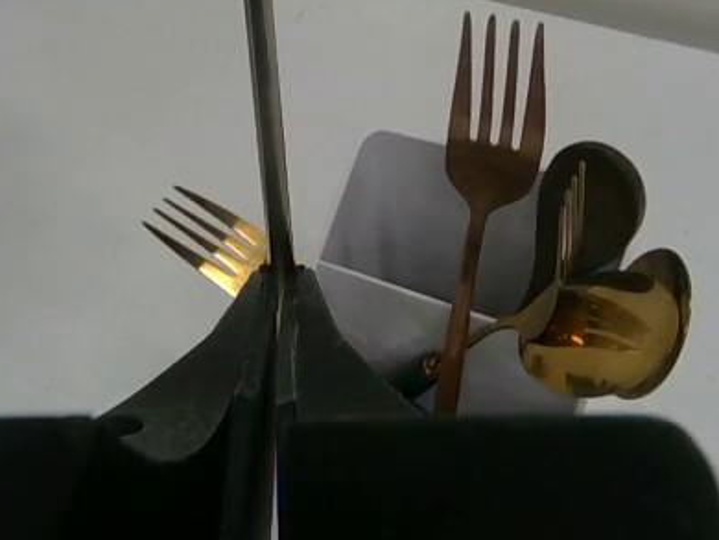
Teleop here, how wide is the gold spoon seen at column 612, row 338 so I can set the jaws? About 0.045 m.
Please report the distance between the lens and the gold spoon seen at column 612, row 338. About 0.185 m.
